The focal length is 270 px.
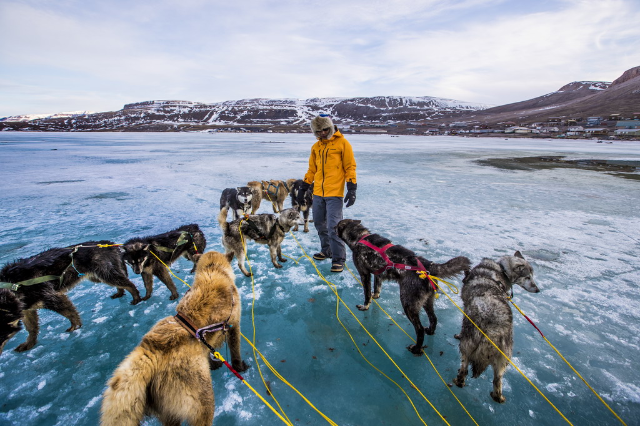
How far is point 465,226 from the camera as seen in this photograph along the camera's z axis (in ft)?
23.6

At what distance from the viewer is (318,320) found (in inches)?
151

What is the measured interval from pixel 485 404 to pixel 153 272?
477 cm

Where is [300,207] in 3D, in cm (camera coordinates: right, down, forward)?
(-51, -14, 693)

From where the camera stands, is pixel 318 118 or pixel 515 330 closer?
pixel 515 330

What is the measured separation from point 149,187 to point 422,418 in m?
12.8

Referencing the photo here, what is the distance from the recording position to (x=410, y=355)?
3.28 meters

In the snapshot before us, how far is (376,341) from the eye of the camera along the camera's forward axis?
346 cm

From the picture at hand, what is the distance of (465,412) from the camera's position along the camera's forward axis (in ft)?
8.56

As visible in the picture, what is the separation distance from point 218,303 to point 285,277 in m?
2.53

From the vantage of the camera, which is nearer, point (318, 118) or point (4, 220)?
point (318, 118)

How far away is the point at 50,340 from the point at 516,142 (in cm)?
6384

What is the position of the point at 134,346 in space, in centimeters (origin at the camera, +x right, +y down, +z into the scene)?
(-232, 166, 335)

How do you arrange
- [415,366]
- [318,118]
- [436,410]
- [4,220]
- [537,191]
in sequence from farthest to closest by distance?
[537,191] > [4,220] > [318,118] > [415,366] > [436,410]

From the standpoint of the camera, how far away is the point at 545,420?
2.56 metres

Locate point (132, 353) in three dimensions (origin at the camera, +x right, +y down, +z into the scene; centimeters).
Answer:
(-124, 93, 177)

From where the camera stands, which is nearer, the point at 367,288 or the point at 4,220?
the point at 367,288

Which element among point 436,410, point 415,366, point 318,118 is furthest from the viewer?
point 318,118

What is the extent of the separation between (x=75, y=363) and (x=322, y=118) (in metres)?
4.87

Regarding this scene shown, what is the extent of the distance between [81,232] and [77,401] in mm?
5172

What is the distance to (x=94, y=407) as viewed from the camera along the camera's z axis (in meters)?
2.62

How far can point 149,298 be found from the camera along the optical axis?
14.3ft

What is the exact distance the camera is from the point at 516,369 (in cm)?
280
